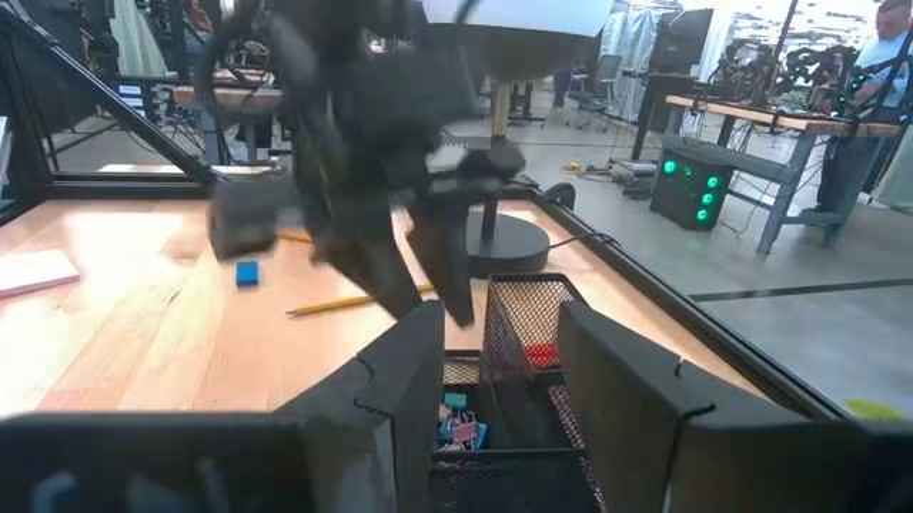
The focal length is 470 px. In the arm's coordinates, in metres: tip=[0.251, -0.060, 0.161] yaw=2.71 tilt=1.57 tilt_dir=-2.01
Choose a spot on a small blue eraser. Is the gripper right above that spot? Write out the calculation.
Small blue eraser: pixel (248, 272)
Where the gripper would land: below the picture
Error right in the picture ≈ -0.208 m
Error up in the picture ≈ 0.346 m
Picture right, in the arm's axes = (cos(yaw), sin(yaw)) = (cos(2.71), sin(2.71)) = (-0.908, 0.418)
Picture up, in the arm's axes = (-sin(yaw), cos(yaw)) = (-0.418, -0.908)
Move = error right × picture right + error up × picture up = -0.208 × (-0.908, 0.418) + 0.346 × (-0.418, -0.908) = (0.044, -0.401) m
Target = tip + move = (0.251, -0.060) + (0.044, -0.401) = (0.295, -0.461) m
Length of the move = √(0.044² + (-0.401)²) = 0.403 m
Lined up (within 0.02 m)? 0.403 ≥ 0.02, so no
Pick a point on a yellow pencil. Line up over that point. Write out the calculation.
Yellow pencil: pixel (350, 304)
Where the gripper would land: below the picture
Error right in the picture ≈ -0.095 m
Error up in the picture ≈ 0.304 m
Picture right, in the arm's axes = (cos(yaw), sin(yaw)) = (cos(2.71), sin(2.71)) = (-0.908, 0.418)
Picture up, in the arm's axes = (-sin(yaw), cos(yaw)) = (-0.418, -0.908)
Move = error right × picture right + error up × picture up = -0.095 × (-0.908, 0.418) + 0.304 × (-0.418, -0.908) = (-0.041, -0.316) m
Target = tip + move = (0.251, -0.060) + (-0.041, -0.316) = (0.210, -0.376) m
Length of the move = √((-0.041)² + (-0.316)²) = 0.319 m
Lined up before the move (within 0.02 m)? 0.319 ≥ 0.02, so no
